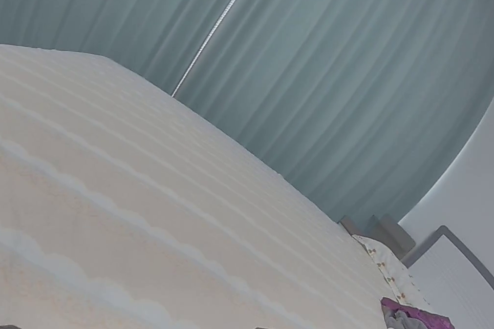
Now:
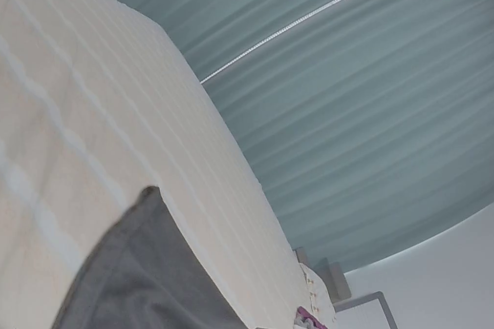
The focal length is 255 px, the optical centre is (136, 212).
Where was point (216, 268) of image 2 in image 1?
out of view
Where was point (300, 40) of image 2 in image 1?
[253, 7]
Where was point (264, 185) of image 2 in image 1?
[282, 171]
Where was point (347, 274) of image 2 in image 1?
[402, 222]
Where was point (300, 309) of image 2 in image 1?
[385, 301]
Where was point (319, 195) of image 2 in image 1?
[342, 155]
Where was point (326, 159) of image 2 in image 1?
[334, 116]
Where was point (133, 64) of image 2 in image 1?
[72, 112]
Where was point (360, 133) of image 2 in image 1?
[356, 74]
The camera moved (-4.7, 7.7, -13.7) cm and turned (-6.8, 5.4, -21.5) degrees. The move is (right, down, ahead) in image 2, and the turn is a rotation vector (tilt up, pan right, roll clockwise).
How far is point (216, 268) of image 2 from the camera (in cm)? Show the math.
In image 1: out of view, so can't triangulate
Estimated depth ≈ 33.5 cm
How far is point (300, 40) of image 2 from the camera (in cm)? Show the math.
In image 1: (253, 7)
Lens distortion: too large to triangulate
Estimated depth ≈ 104.6 cm
